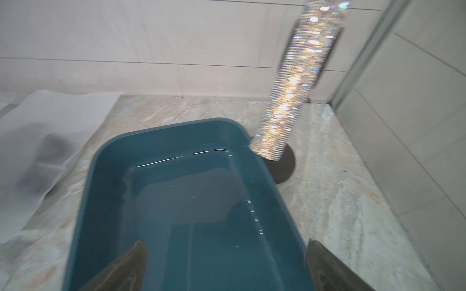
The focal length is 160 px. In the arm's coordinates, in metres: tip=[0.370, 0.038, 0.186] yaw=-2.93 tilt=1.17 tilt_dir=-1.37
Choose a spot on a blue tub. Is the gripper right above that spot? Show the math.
Blue tub: pixel (106, 161)
Where the gripper would land: (222, 279)
Offset right in the image ≈ -0.191 m
Offset up in the image ≈ 0.136 m
Image right, in the arm's axes = (cos(yaw), sin(yaw)) = (cos(-2.93), sin(-2.93)) = (-0.978, -0.210)
Image up, in the arm's axes = (-sin(yaw), cos(yaw)) = (0.210, -0.978)
Move = offset right × image right + offset up × image up = -0.191 × (-0.978, -0.210) + 0.136 × (0.210, -0.978) = (0.215, -0.093) m
Goal = tip + move = (0.370, 0.038) + (0.215, -0.093) = (0.585, -0.055) m
Length of the move = √(0.215² + (-0.093)²) = 0.234 m
Lined up (within 0.02 m)? 0.234 ≥ 0.02, so no
